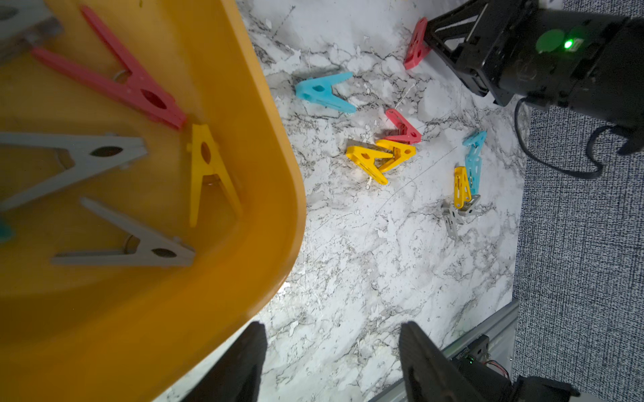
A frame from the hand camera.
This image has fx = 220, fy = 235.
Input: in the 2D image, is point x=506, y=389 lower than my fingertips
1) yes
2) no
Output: 1)
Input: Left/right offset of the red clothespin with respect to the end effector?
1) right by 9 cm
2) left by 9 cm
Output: 1)
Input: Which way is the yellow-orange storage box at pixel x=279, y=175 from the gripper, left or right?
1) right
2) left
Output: 2)
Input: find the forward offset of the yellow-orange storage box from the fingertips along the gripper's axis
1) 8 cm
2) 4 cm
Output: 2)
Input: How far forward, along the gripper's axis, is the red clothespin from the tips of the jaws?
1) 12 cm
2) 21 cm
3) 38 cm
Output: 2)
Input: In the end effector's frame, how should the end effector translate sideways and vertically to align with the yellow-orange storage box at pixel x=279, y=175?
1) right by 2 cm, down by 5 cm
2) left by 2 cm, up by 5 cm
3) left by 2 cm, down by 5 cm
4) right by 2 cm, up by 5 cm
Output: 2)
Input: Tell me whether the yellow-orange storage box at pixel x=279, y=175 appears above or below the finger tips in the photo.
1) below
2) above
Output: 2)
